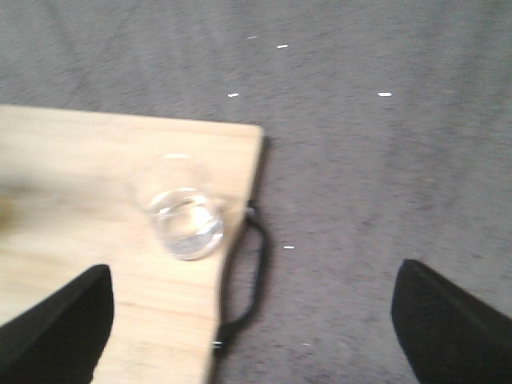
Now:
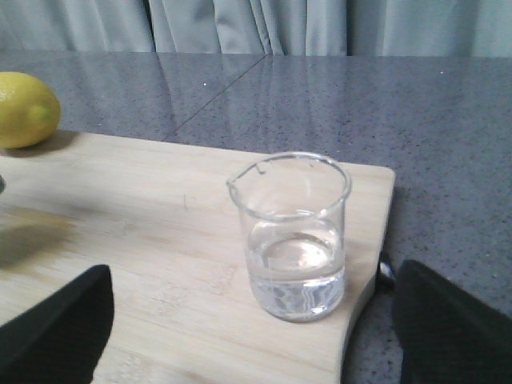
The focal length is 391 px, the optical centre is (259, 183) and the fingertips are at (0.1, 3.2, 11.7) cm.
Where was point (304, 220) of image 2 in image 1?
[185, 195]
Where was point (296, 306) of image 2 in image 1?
[190, 251]
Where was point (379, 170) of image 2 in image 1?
[249, 129]
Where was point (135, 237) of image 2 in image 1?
[68, 209]
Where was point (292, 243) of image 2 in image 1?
[181, 210]
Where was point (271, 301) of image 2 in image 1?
[174, 250]
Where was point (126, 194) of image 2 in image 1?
[49, 169]
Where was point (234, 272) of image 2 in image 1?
[146, 230]
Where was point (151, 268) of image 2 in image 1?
[87, 234]
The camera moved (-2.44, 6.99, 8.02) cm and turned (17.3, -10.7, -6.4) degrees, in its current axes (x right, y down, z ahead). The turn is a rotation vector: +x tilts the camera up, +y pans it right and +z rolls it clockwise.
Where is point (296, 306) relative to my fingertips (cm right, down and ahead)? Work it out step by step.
In image 1: (190, 251)
Lens distortion: small
Corrected for the turn = (190, 251) rotated by (-17.3, 10.7, 6.4) degrees = (246, 376)
Parallax in y = 376 − 306 = 70 px
Pixels from centre = 376 − 183 = 193 px
Depth = (focal length × move down − pixels from centre × move ahead) ÷ parallax = (391 × 6.99 − 193 × 8.02) ÷ 70 = (2733.09 − 1547.86) ÷ 70 = 1185.23 ÷ 70 = 16.9 cm
Right of the camera = (x − centre x) × depth ÷ focal length = (296 − 259) × 16.9 ÷ 391 = 1.6 cm
Down from the camera = (y − centre y) × depth ÷ focal length = (306 − 183) × 16.9 ÷ 391 = 5.3 cm
Offset = (right, down, depth) − fingertips = (1.6, 5.3, 16.9) − (0.1, 3.2, 11.7) = (1.5, 2.1, 5.2) cm
Between the fingers? no
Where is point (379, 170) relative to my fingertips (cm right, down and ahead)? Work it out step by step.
In image 1: (249, 129)
Lens distortion: small
Corrected for the turn = (249, 129) rotated by (-17.3, 10.7, 6.4) degrees = (323, 252)
Parallax in y = 252 − 170 = 82 px
Pixels from centre = 252 − 183 = 69 px
Depth = (focal length × move down − pixels from centre × move ahead) ÷ parallax = (391 × 6.99 − 69 × 8.02) ÷ 82 = (2733.09 − 553.38) ÷ 82 = 2179.71 ÷ 82 = 26.6 cm
Right of the camera = (x − centre x) × depth ÷ focal length = (379 − 259) × 26.6 ÷ 391 = 8.2 cm
Down from the camera = (y − centre y) × depth ÷ focal length = (170 − 183) × 26.6 ÷ 391 = -0.9 cm
Offset = (right, down, depth) − fingertips = (8.2, -0.9, 26.6) − (0.1, 3.2, 11.7) = (8.1, -4.1, 14.9) cm
Between the fingers? no
